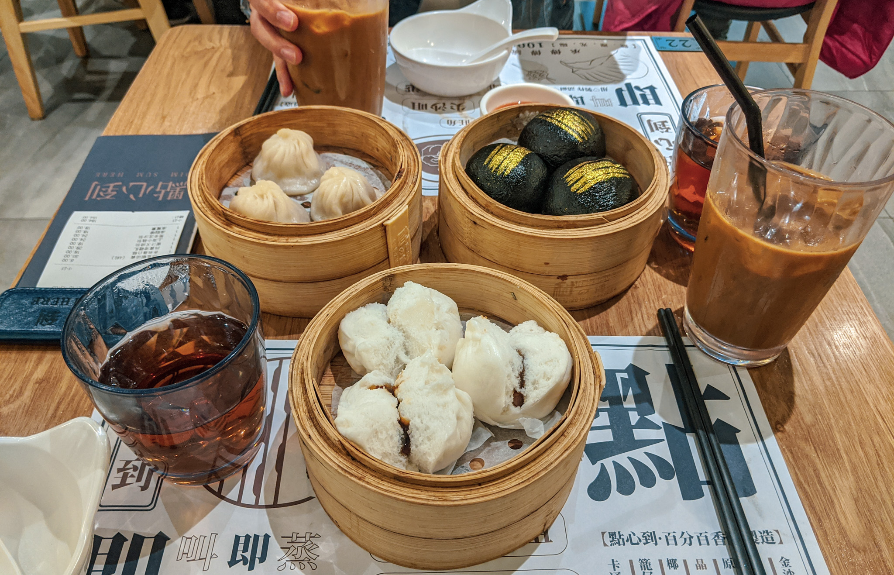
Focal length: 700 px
In camera coordinates, the menu with price list has a depth of 53.0 cm.
For the black drinking straw at <730, 82>, the width is 0.7 cm.
The width across the bamboo steamer basket at <441, 500> works out to 14.8 cm.
